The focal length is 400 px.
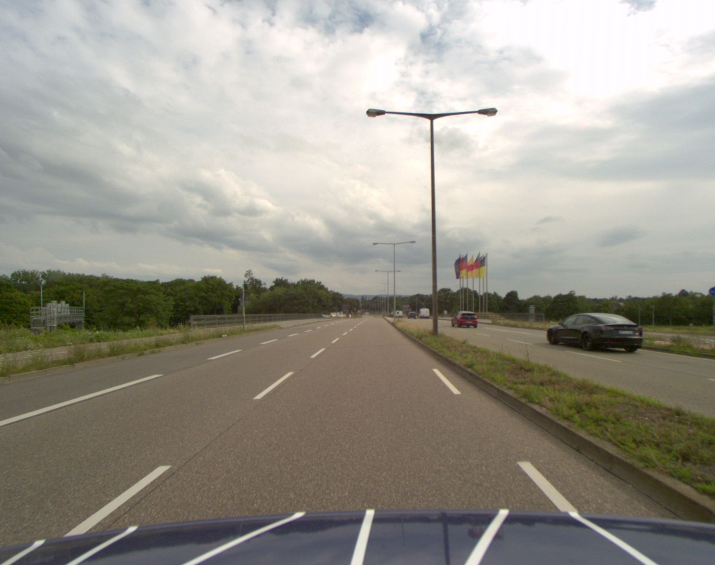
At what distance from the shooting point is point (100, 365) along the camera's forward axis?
13.0 metres

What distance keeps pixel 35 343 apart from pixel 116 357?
587cm

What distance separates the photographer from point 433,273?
17137 mm

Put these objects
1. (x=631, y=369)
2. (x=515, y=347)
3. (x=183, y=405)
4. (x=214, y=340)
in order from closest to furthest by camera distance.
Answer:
1. (x=183, y=405)
2. (x=631, y=369)
3. (x=515, y=347)
4. (x=214, y=340)

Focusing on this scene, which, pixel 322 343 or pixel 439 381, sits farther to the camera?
pixel 322 343

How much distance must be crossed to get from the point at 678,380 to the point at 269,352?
13.0m

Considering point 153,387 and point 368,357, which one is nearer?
point 153,387

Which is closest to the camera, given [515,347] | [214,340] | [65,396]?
[65,396]

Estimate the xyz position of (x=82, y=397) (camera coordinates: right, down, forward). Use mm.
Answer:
(-5736, 2409, 8316)

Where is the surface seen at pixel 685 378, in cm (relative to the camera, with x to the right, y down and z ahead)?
(780, 227, 898)

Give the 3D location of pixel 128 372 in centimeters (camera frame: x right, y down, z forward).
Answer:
(-666, 264, 1160)

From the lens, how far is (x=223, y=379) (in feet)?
32.6

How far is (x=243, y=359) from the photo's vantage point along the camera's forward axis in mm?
13902

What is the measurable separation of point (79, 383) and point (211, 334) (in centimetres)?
1190

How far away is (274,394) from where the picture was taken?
7.90 metres

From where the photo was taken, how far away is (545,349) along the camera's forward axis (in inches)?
605

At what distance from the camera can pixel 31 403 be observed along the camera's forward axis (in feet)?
26.1

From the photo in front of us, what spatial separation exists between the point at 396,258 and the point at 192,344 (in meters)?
35.9

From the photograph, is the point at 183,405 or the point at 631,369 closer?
the point at 183,405

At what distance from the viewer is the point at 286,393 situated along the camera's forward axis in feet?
26.1

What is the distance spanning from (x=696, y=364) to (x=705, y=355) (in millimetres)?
1732

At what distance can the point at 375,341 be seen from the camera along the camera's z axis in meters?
20.0

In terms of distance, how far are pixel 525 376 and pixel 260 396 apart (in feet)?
17.4
